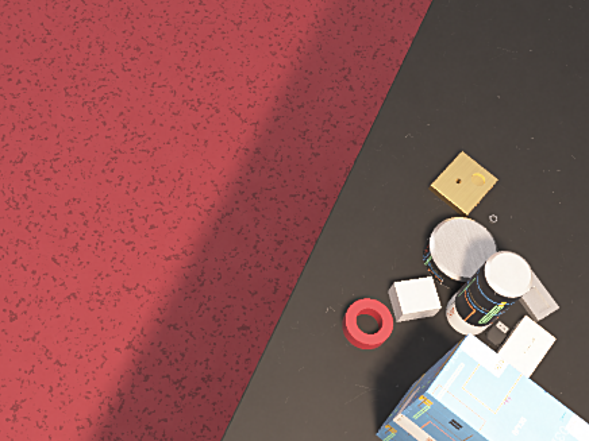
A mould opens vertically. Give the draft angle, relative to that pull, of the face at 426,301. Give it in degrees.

~89°

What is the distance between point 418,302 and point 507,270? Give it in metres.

~0.12 m

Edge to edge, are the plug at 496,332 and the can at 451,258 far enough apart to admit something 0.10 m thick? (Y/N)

N

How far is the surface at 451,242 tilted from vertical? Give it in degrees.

~90°

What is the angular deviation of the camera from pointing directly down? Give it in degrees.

~28°

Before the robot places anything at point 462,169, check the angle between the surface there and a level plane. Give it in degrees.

~0°

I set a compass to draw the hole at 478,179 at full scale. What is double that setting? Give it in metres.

~0.02 m

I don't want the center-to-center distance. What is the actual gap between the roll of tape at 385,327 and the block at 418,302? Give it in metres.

~0.01 m

